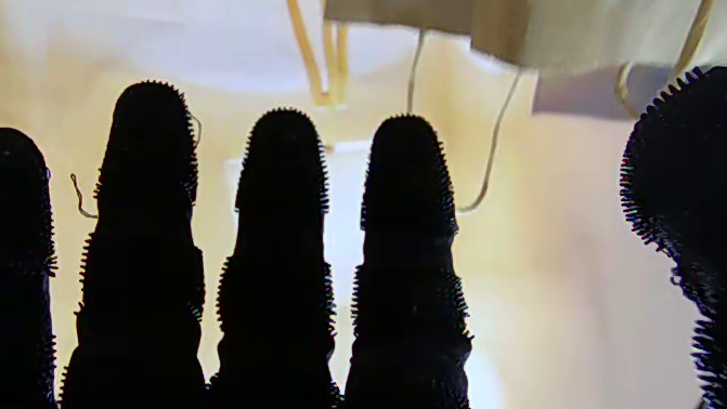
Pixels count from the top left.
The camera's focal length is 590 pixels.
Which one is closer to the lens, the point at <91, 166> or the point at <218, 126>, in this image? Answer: point at <91, 166>
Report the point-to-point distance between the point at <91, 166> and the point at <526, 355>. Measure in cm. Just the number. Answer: 65
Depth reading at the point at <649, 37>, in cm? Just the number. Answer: 19
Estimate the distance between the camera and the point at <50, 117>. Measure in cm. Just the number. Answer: 39
